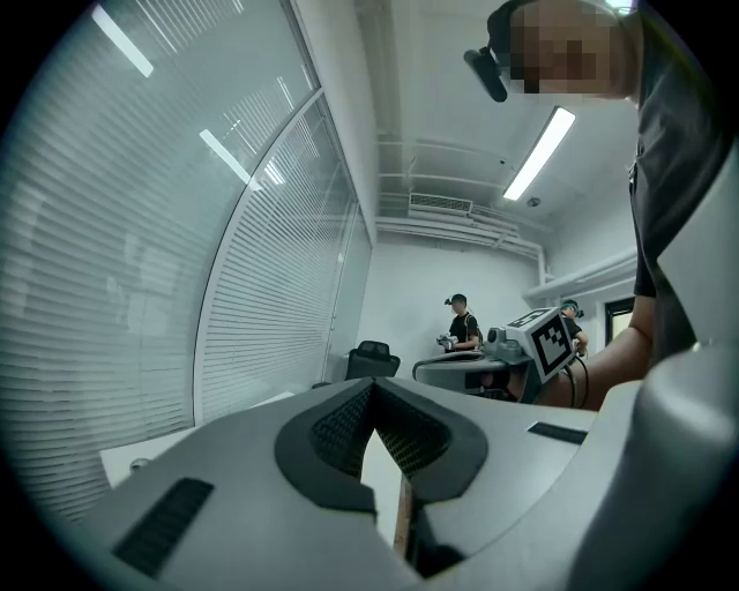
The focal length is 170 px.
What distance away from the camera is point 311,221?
90.5 centimetres

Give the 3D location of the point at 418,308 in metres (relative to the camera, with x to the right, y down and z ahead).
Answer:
(0.682, 0.198, 2.436)

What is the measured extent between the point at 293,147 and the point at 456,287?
2534 millimetres

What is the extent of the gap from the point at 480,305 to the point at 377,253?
5.829 ft

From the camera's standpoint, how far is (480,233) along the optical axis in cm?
217.2

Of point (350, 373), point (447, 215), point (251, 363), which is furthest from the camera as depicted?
point (447, 215)

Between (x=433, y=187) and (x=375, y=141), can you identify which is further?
(x=433, y=187)

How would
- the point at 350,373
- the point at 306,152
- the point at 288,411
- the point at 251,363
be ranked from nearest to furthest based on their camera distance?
the point at 288,411, the point at 251,363, the point at 306,152, the point at 350,373

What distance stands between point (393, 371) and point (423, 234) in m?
1.92

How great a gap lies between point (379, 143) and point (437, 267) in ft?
6.03

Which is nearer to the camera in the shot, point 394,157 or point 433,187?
point 394,157

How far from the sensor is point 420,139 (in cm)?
158.5

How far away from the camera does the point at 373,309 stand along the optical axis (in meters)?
2.45

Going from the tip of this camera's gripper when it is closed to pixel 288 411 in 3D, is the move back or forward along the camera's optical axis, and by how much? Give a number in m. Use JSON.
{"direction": "back", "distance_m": 0.039}

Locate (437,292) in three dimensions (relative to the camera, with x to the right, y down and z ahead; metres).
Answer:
(0.973, -0.034, 2.470)

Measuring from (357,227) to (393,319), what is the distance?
4.351 feet

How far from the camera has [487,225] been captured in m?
2.14

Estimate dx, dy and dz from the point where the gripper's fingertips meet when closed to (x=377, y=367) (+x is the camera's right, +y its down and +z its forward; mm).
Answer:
(48, 602, 1392)

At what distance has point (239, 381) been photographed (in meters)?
0.54

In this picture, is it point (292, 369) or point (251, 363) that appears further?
point (292, 369)

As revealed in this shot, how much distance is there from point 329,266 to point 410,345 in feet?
5.49

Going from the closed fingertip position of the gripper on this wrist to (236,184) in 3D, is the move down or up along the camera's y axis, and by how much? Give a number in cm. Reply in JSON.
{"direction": "up", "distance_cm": 40.2}

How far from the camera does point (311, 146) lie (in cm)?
72.0

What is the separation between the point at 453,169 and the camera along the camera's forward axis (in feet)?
6.13

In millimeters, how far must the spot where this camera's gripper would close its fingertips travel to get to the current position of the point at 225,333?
622

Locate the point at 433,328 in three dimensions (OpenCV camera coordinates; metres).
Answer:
(0.891, 0.476, 2.374)

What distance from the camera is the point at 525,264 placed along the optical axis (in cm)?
243.0
